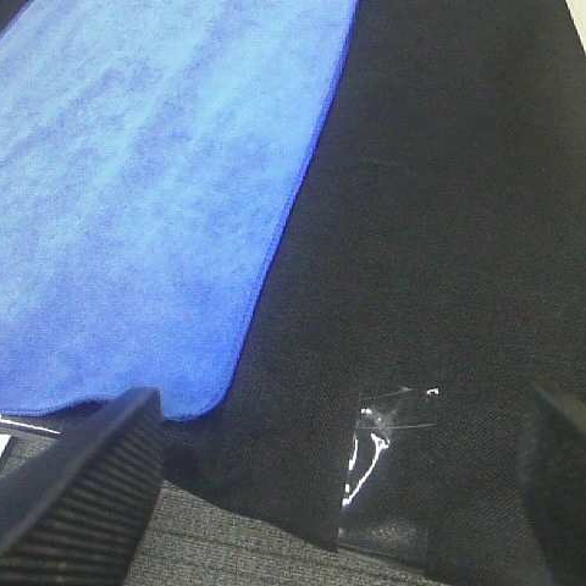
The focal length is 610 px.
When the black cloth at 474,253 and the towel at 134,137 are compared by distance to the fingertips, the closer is the black cloth.
